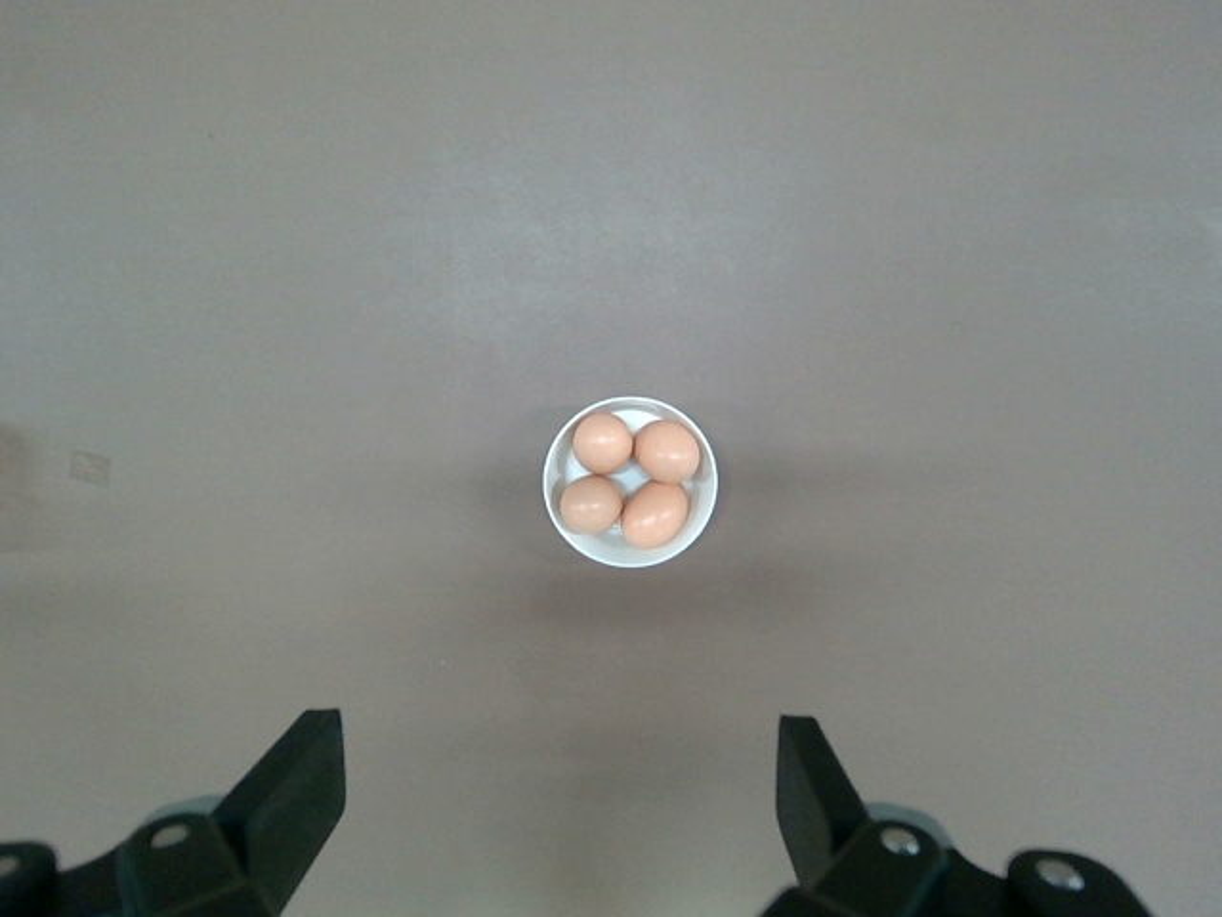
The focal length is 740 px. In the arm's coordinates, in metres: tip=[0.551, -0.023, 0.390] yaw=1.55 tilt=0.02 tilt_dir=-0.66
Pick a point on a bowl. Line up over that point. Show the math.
Bowl: at (631, 482)
Where the gripper would land: (600, 481)
Error right in the image ≈ 0.022 m
Error up in the image ≈ -0.005 m
Image right, in the arm's axes = (cos(yaw), sin(yaw)) = (cos(1.55), sin(1.55)) = (0.021, 1.000)
Image up, in the arm's axes = (-sin(yaw), cos(yaw)) = (-1.000, 0.021)
Move = error right * image right + error up * image up = 0.022 * (0.021, 1.000) + (-0.005) * (-1.000, 0.021) = (0.005, 0.022) m
Goal = tip + move = (0.551, -0.023) + (0.005, 0.022) = (0.556, -0.001) m
Distance to move = sqrt(0.005^2 + 0.022^2) = 0.023 m
Lined up before moving (within 0.02 m)? 0.023 >= 0.02, so no
